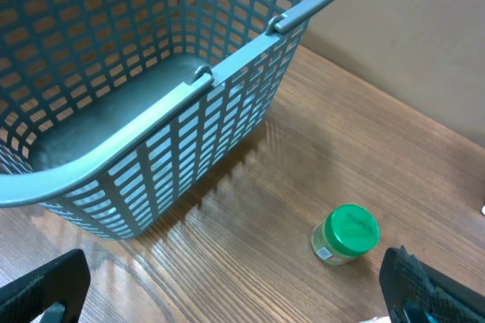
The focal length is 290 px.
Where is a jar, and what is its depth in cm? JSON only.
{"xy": [346, 234], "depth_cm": 37.5}
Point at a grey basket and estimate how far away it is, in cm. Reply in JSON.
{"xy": [110, 92], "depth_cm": 53.0}
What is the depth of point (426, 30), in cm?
53.5
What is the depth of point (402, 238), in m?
0.47
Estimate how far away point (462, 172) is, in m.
0.56
